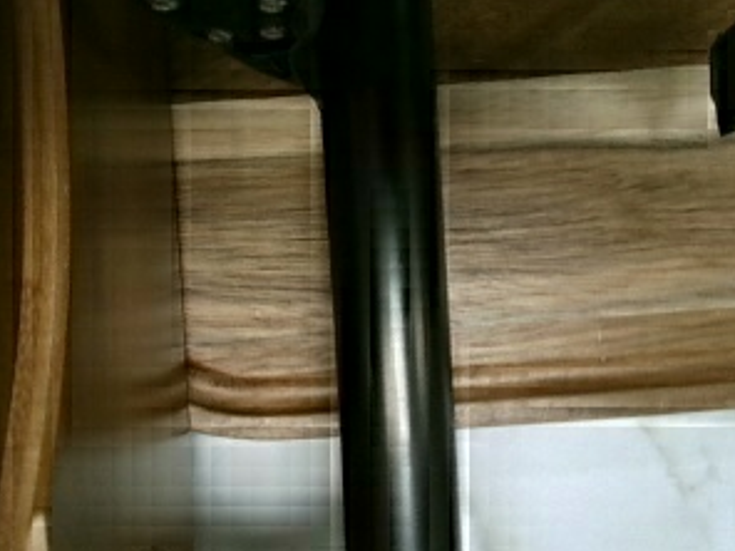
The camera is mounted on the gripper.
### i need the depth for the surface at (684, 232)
roughly 20.3 centimeters

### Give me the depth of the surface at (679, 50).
roughly 20.0 centimeters

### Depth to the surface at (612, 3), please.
roughly 20.0 centimeters

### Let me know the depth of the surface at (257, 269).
roughly 20.0 centimeters

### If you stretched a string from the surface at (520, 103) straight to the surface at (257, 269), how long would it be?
roughly 8.2 centimeters

